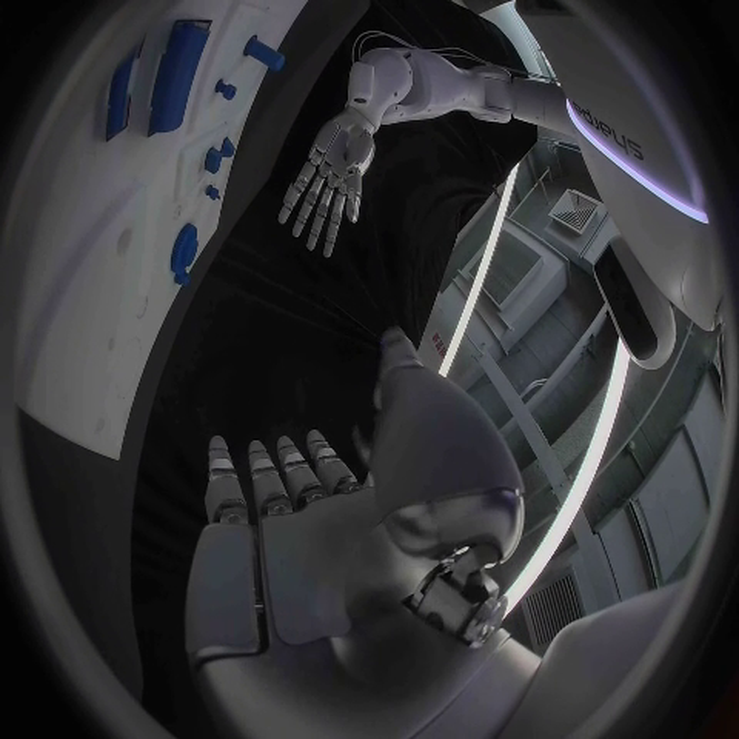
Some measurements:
What's the camera depth reading for the spot at pixel <227, 176>?
Answer:
0.24 m
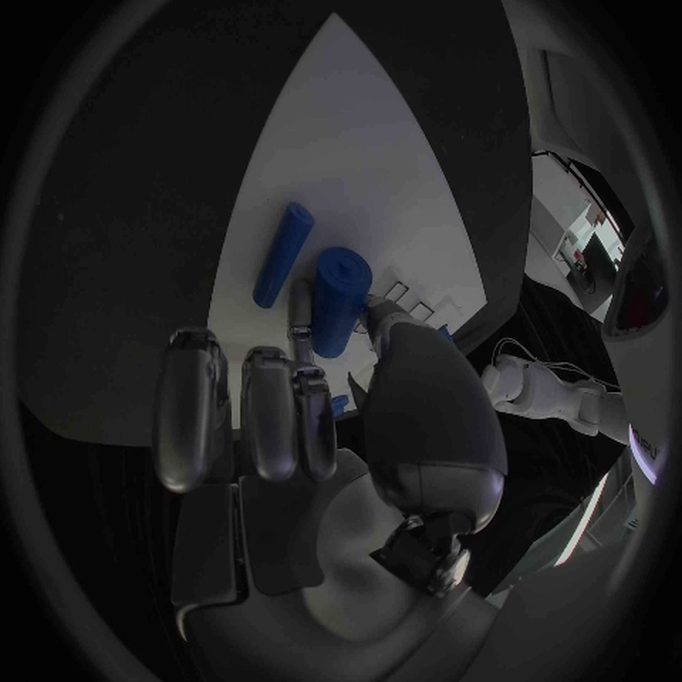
What's the camera depth reading for the spot at pixel <304, 219>?
Answer:
0.08 m
